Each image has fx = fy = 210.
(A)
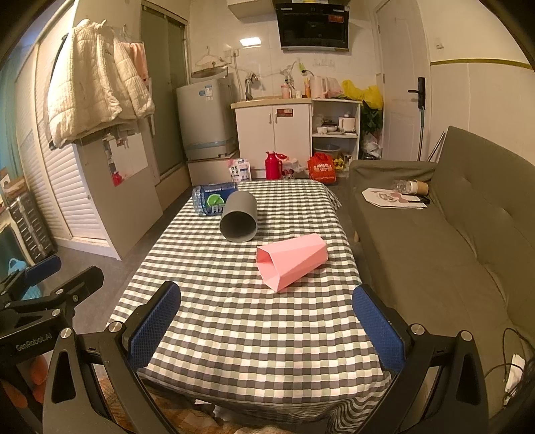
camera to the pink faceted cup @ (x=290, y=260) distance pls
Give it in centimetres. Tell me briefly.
27.3 cm or so.
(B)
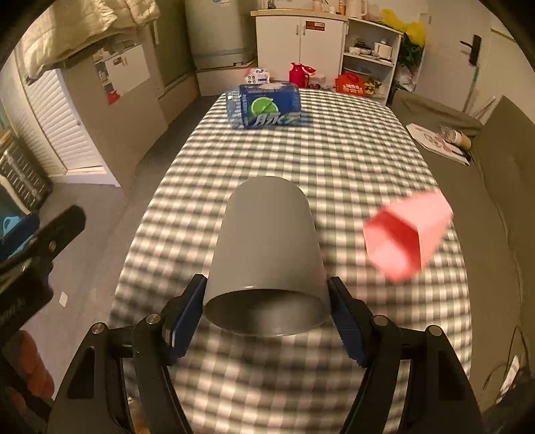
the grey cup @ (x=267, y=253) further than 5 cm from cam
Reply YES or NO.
YES
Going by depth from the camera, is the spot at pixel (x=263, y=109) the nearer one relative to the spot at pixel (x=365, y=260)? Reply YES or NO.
NO
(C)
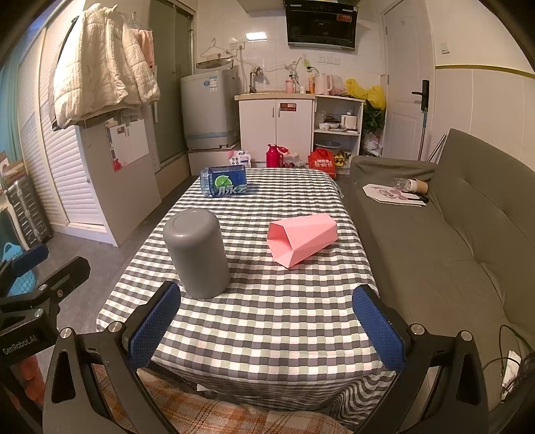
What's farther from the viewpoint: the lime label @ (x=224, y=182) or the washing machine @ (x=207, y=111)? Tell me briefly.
The washing machine.
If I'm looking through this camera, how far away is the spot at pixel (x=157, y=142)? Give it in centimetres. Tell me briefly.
The camera is 149.7 cm from the spot at pixel (x=157, y=142).
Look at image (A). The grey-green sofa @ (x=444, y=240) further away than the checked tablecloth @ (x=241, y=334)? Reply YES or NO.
YES
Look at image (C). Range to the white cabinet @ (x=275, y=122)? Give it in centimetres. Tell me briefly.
About 179.9 cm from the camera.
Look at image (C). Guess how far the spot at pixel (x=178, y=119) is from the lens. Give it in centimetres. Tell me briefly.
Maybe 173.8 cm.
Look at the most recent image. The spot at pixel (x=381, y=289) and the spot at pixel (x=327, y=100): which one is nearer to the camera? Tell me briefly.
The spot at pixel (x=381, y=289) is the nearer one.
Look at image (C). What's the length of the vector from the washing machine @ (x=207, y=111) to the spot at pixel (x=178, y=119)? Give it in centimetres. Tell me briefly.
About 33.7 cm.
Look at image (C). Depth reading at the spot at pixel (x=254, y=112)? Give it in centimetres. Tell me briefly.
I'd say 176.8 cm.
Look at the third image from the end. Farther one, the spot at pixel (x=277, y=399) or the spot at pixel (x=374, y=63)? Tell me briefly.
The spot at pixel (x=374, y=63) sits farther back.
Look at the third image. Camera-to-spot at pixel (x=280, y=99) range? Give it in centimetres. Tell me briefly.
Maybe 167.0 cm.
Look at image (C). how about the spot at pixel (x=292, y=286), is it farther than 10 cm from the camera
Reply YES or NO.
YES
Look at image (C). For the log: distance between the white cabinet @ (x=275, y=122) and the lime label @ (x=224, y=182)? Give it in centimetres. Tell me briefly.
Close to 160.4 cm.
